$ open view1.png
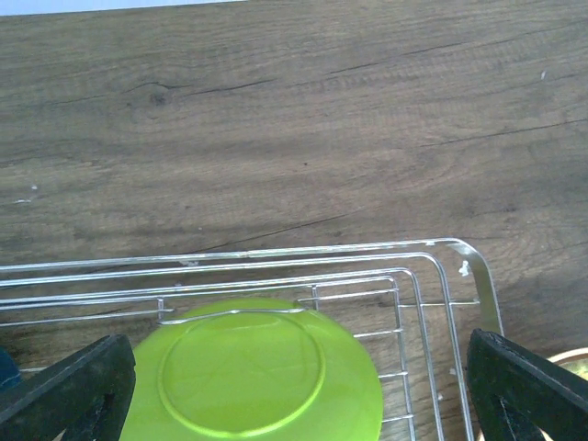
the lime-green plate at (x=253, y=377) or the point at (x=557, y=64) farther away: point at (x=557, y=64)
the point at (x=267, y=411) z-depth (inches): 6.6
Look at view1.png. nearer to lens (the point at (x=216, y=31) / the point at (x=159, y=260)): point at (x=159, y=260)
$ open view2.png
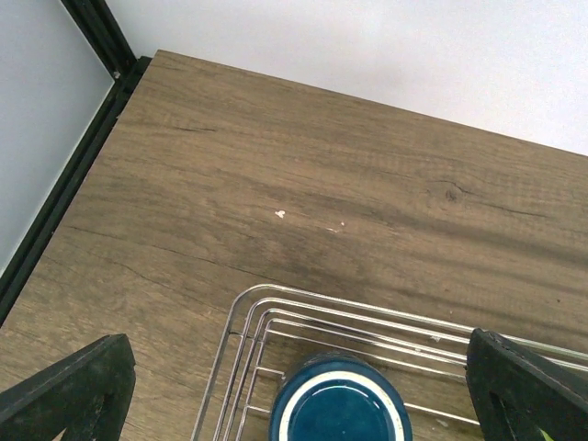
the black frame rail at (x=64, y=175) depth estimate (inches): 16.8
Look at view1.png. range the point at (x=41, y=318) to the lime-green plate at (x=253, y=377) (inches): 7.1
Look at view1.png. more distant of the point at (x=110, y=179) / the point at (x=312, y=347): point at (x=110, y=179)
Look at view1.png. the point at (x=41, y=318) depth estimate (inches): 10.2
